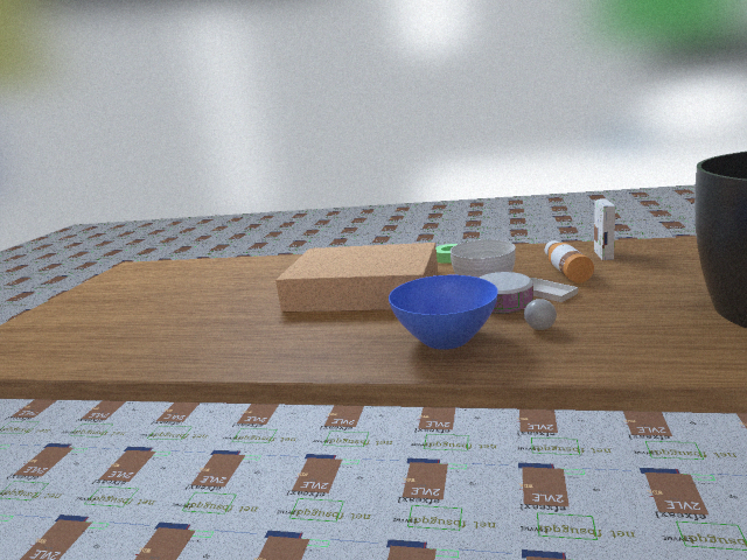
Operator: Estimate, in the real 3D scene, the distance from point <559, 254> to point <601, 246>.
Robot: 0.104 metres
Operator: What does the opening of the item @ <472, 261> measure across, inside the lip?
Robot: 0.101 metres
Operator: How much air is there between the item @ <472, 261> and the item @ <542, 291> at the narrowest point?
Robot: 0.031 metres
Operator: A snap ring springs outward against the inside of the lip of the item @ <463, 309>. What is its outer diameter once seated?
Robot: 0.134 metres
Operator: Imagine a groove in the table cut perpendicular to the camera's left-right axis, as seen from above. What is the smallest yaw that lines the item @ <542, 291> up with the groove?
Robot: 37°
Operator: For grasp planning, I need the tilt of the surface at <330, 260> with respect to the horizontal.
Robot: 0°
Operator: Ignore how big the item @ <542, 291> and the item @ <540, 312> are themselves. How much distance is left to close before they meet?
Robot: 0.074 metres
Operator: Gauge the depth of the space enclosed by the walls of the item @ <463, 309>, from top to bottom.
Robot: 0.056 metres
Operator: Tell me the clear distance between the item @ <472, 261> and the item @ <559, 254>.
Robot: 0.061 metres
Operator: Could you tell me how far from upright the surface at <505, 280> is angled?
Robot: 90°
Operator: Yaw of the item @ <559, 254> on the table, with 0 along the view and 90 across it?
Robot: 1°
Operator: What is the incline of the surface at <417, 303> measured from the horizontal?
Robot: 59°
